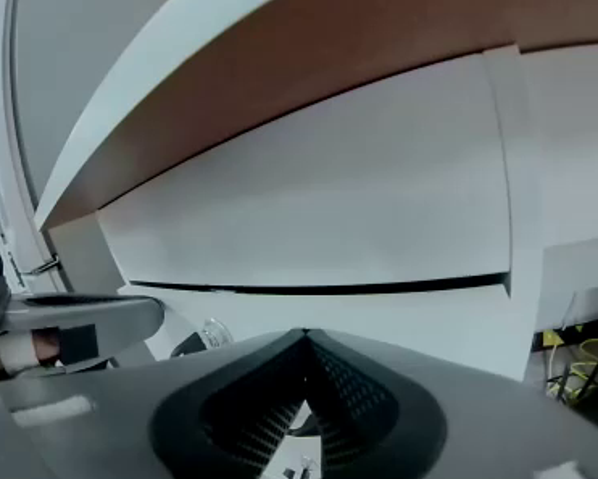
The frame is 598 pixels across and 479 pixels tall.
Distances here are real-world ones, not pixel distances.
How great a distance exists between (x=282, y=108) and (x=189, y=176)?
68mm

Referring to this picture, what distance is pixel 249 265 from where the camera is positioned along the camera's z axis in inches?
4.99

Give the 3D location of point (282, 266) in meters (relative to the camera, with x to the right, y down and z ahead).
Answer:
(-0.008, 0.013, 0.117)

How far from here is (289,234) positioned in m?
0.108

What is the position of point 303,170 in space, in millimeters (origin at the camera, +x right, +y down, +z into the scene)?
(2, -27, 92)

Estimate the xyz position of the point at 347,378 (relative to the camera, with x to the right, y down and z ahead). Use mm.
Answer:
(17, 49, 80)

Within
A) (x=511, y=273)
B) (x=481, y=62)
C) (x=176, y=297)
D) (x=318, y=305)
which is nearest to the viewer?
(x=481, y=62)

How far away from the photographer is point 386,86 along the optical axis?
67mm

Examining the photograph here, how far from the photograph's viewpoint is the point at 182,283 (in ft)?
0.546

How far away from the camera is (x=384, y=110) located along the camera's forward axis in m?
0.071

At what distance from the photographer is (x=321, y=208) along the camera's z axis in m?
0.096

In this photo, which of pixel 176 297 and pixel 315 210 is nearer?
pixel 315 210

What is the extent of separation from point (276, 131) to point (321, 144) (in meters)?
0.019

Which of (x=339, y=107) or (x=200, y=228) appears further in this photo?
(x=200, y=228)

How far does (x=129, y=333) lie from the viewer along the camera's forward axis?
0.435 ft

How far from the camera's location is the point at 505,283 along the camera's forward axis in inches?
3.02

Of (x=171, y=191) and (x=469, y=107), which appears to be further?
(x=171, y=191)

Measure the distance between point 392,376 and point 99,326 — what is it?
14.1 centimetres

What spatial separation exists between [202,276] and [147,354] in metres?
0.502

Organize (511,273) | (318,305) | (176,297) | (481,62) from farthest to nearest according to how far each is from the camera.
1. (176,297)
2. (318,305)
3. (511,273)
4. (481,62)

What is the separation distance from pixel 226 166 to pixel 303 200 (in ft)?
0.134

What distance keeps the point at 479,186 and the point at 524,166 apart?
17 mm

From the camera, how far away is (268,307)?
13.0cm
